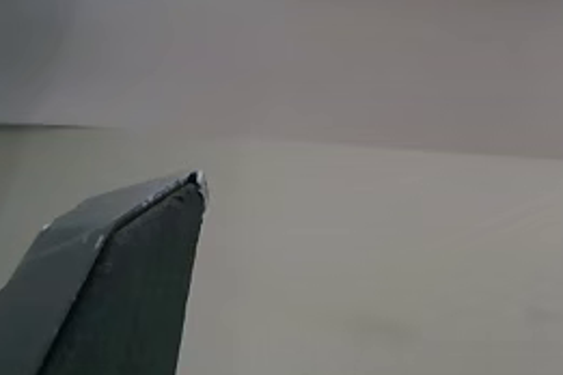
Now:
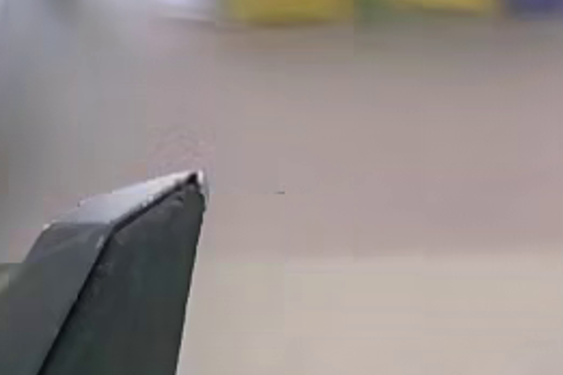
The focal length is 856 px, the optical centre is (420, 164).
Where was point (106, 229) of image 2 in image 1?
on the gripper
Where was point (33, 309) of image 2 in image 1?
on the gripper
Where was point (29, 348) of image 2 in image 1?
on the gripper
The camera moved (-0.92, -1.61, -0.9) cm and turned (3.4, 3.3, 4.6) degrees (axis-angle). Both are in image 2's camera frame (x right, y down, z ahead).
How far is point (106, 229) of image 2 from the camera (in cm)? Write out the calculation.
Same point in image 1: it moves with the camera, so can't triangulate
Depth by eye ≈ 7.8 cm
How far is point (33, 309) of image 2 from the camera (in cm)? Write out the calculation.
Same point in image 1: it moves with the camera, so can't triangulate
Depth by eye ≈ 6.8 cm
